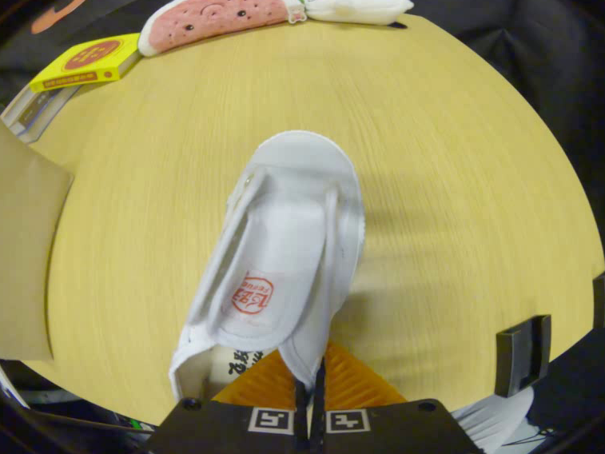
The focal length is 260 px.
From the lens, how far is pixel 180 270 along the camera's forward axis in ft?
0.597

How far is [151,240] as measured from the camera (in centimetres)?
19.1

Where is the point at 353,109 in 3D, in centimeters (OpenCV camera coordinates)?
(5.0, -13.7, 23.4)

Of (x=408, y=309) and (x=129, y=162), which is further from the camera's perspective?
(x=129, y=162)

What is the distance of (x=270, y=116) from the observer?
0.235 m

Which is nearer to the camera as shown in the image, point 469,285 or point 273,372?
point 273,372

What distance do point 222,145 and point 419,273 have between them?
0.698ft

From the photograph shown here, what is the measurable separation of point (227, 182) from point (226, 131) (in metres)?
0.070

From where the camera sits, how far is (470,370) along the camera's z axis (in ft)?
0.461

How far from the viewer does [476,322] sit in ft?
0.511

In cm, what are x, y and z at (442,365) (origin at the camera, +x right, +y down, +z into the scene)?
(10.4, 12.1, 14.5)

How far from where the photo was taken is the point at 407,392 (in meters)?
0.140

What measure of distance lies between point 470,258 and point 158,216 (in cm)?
26.5

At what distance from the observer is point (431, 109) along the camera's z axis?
0.234 m

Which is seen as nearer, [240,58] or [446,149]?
[446,149]

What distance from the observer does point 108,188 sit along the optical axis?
0.215 metres

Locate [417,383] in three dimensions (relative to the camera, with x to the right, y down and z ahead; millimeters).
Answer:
(83, 133, 141)

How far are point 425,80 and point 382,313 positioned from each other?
0.325 meters

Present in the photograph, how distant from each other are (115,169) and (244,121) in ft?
0.520

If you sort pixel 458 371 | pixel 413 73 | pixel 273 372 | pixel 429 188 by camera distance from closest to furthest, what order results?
pixel 273 372
pixel 458 371
pixel 429 188
pixel 413 73

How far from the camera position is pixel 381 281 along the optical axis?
0.173m

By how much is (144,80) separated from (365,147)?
38.3 cm

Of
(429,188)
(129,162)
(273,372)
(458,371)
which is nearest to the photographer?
(273,372)
